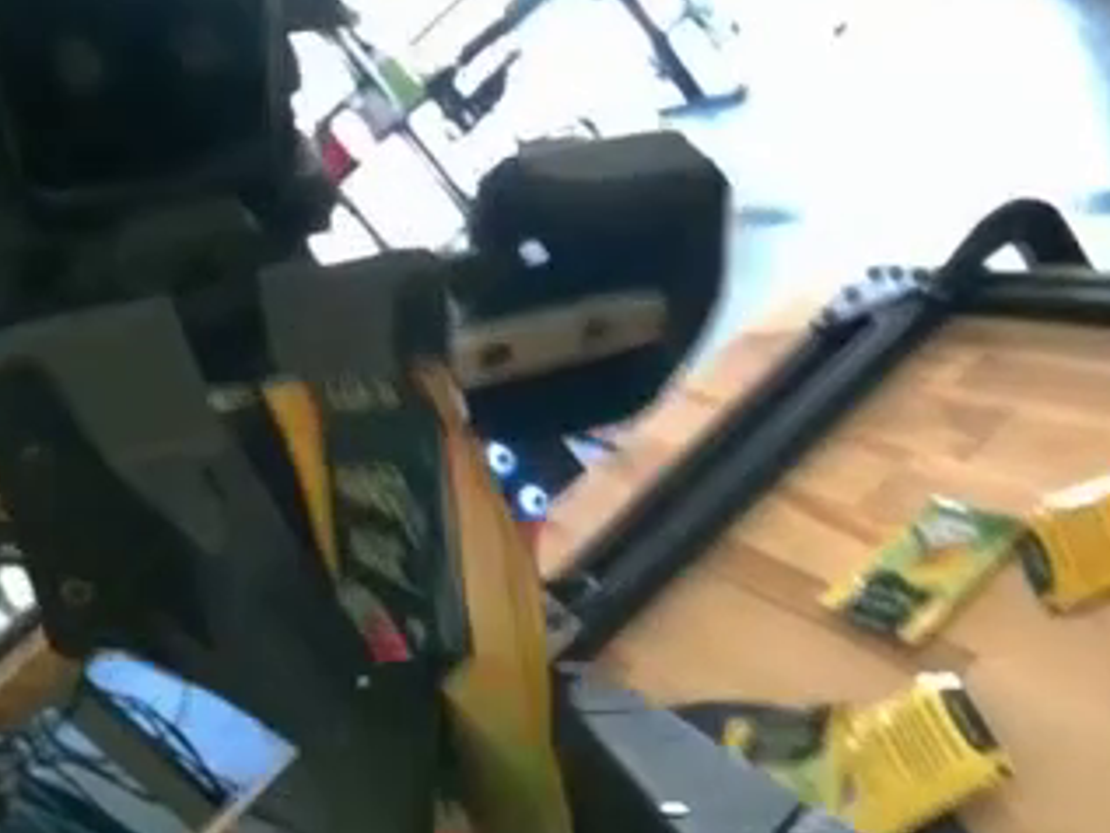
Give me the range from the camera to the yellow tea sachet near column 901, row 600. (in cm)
51.2

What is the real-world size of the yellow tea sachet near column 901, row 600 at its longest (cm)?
7.5

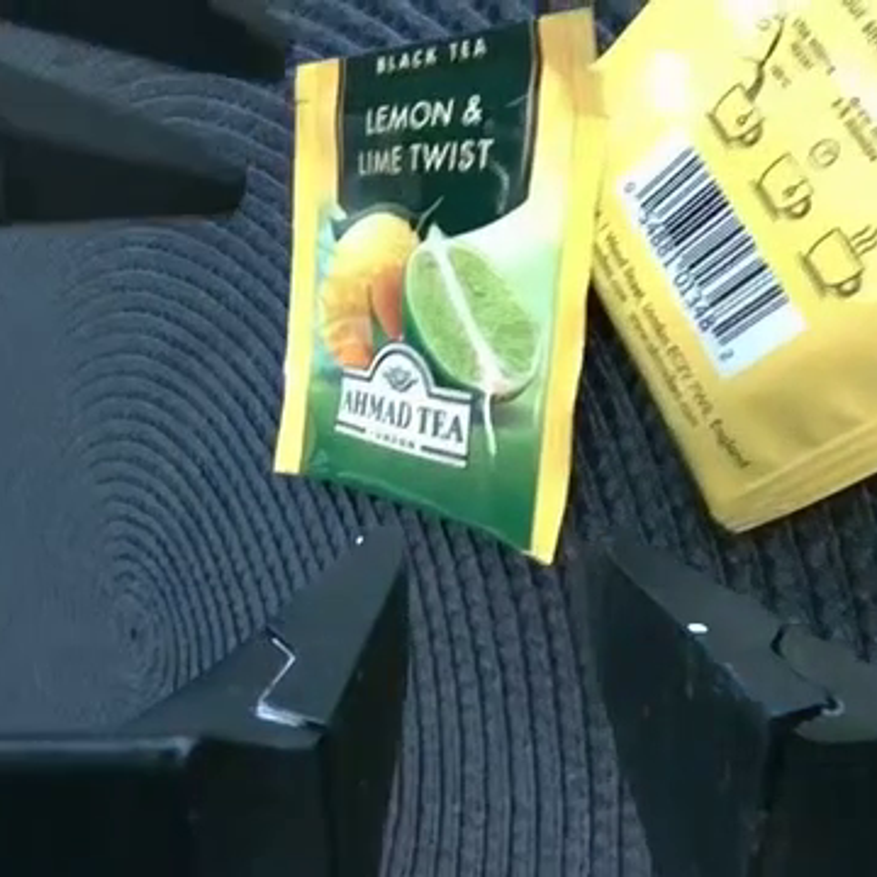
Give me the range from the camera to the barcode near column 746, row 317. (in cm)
9.4

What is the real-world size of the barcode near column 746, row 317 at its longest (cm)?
2.9

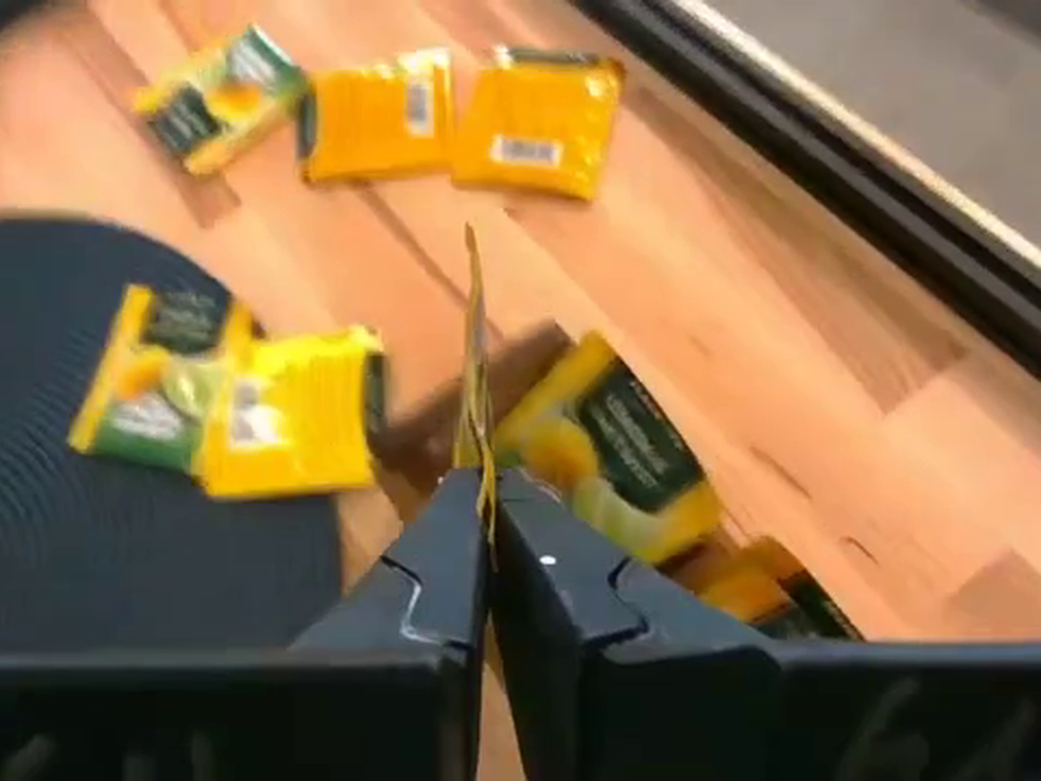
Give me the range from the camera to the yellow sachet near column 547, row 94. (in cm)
31.7

